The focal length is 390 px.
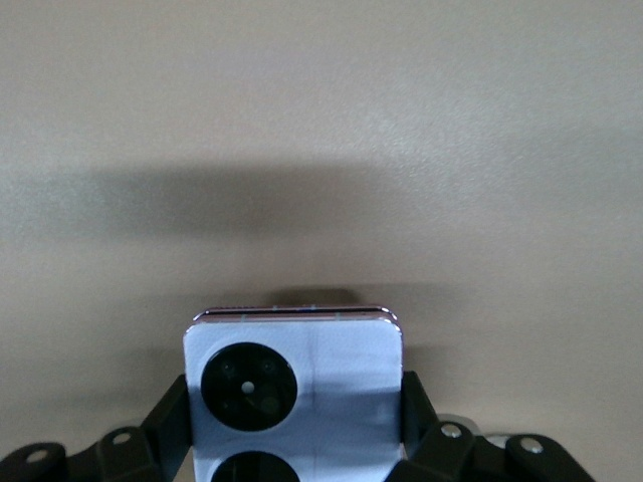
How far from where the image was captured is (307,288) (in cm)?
16.6

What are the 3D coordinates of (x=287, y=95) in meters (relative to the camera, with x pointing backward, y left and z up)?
(-0.154, 0.014, 0.058)

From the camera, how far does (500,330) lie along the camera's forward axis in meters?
0.168

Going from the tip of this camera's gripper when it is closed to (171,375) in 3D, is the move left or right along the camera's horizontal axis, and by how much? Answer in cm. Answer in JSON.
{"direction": "left", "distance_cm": 5.7}

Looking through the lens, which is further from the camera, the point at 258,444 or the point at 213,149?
the point at 213,149

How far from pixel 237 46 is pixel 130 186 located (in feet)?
0.233

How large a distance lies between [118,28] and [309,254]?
11.7cm

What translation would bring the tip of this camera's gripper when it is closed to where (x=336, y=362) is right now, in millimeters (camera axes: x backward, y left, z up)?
(35, -15, 20)

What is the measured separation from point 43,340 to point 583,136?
0.245 m

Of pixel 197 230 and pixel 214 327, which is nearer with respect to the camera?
pixel 214 327

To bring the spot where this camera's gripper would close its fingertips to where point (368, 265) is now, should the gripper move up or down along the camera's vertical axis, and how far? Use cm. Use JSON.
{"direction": "up", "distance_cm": 5.0}

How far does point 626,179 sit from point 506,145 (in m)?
0.052

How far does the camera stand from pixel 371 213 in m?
0.161

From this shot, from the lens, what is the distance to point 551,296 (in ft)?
0.542

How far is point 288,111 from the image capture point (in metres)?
0.155

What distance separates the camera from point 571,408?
6.82 inches

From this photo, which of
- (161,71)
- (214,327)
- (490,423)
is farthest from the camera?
(490,423)

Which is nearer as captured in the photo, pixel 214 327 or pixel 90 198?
pixel 214 327

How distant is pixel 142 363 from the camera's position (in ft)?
0.564

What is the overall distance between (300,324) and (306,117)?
82 millimetres

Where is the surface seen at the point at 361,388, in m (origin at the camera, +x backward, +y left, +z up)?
(-0.130, -0.013, -0.049)

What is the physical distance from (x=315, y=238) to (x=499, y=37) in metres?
0.107

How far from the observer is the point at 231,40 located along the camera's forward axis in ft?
0.494

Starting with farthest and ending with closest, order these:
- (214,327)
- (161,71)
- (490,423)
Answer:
(490,423), (161,71), (214,327)

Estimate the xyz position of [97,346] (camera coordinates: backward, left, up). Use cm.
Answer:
(-17.1, 10.0, -4.6)

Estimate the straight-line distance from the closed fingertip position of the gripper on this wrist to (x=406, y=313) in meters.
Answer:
0.055

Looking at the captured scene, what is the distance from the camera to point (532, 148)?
156mm
